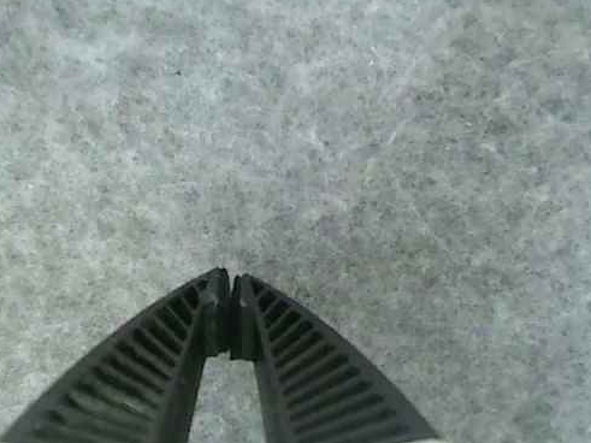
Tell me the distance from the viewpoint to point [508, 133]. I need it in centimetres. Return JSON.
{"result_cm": 17.1}
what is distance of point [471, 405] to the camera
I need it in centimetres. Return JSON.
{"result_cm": 17.0}
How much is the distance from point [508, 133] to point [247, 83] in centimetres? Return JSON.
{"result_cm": 8.4}
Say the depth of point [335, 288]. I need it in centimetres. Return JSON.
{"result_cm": 17.2}
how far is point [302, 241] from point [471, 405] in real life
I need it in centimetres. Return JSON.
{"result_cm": 7.1}
